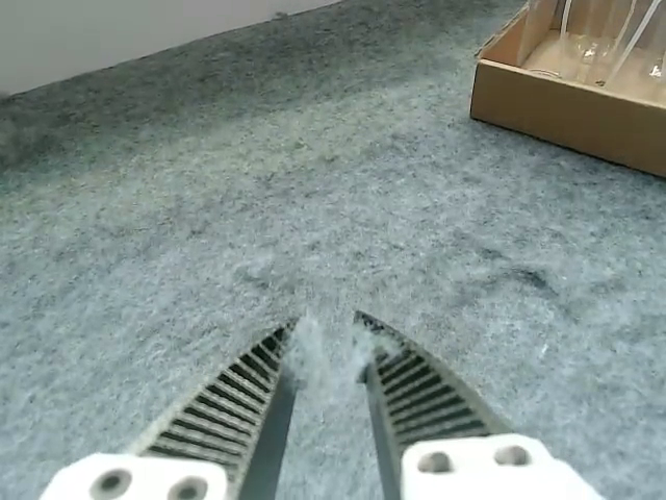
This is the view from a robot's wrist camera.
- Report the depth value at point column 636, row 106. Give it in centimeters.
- 25.0 centimeters
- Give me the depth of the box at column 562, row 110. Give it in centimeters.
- 27.7 centimeters
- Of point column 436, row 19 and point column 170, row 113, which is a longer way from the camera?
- Point column 436, row 19
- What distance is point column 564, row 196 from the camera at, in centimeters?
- 26.6 centimeters
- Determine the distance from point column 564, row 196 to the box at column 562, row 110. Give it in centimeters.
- 5.3 centimeters
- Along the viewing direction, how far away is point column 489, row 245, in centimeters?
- 24.7 centimeters
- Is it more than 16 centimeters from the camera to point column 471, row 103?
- Yes
